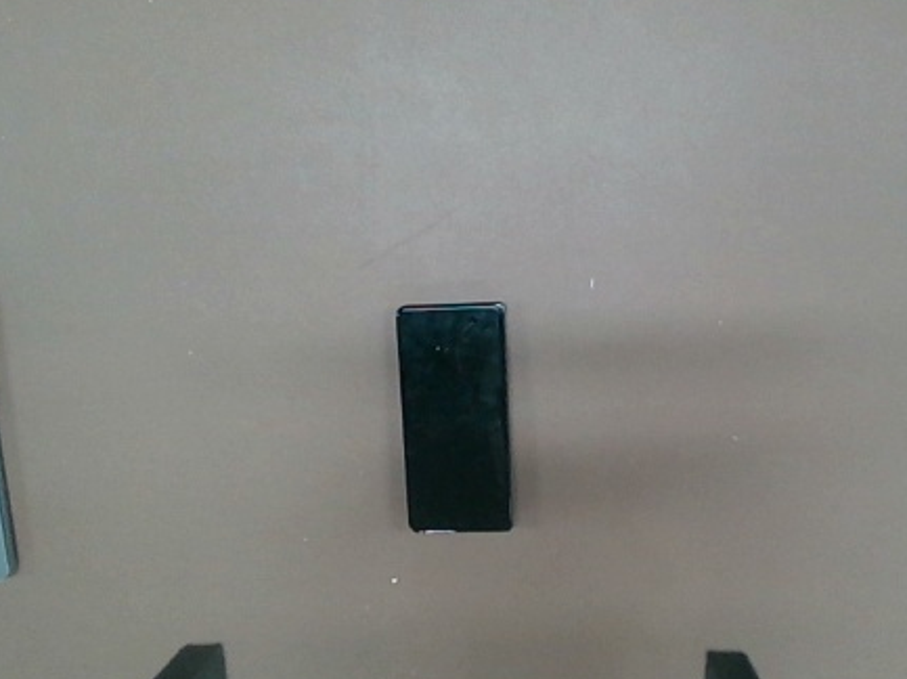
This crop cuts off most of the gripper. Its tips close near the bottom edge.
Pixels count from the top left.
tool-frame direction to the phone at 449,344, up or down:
Up
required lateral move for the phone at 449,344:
Left
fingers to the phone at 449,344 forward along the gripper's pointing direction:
0.38 meters
